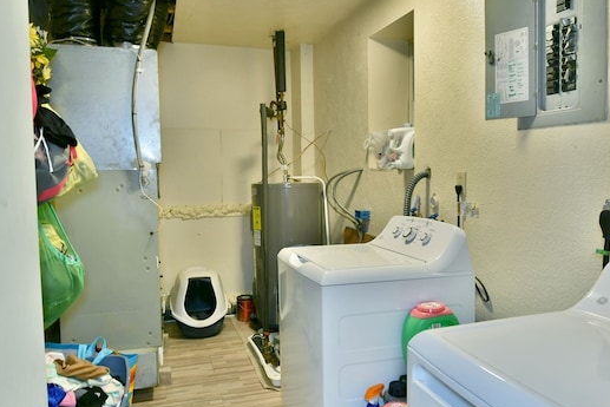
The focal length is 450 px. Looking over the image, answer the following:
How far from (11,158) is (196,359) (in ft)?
7.53

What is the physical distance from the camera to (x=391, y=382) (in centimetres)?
157

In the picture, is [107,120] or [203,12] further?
[203,12]

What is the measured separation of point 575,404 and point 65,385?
1.75 m

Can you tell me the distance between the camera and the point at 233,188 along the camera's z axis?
12.8 feet

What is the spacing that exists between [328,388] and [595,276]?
949 mm

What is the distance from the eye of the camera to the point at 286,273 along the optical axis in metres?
1.92

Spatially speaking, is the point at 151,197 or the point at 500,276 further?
the point at 151,197

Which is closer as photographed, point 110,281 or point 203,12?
point 110,281

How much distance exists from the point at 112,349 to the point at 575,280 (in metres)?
2.12

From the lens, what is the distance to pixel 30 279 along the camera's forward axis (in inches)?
41.9

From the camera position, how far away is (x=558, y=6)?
150 cm

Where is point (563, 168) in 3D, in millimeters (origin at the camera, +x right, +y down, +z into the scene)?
(882, -121, 1535)

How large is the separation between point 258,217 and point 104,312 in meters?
1.39

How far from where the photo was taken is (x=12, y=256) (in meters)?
0.94

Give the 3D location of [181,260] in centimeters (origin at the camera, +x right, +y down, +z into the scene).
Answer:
(-106, 48, 379)

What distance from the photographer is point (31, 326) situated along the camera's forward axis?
1057mm

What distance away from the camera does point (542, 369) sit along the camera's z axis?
35.0 inches

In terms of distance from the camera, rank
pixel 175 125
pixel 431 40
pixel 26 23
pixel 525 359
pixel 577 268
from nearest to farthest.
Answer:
pixel 525 359 → pixel 26 23 → pixel 577 268 → pixel 431 40 → pixel 175 125

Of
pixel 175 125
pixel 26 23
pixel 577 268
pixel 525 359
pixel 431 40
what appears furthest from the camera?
pixel 175 125

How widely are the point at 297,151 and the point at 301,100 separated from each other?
0.45 metres

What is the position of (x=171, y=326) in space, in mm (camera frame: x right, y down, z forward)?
(-1088, 1001, 3624)

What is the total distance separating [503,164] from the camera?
70.6 inches
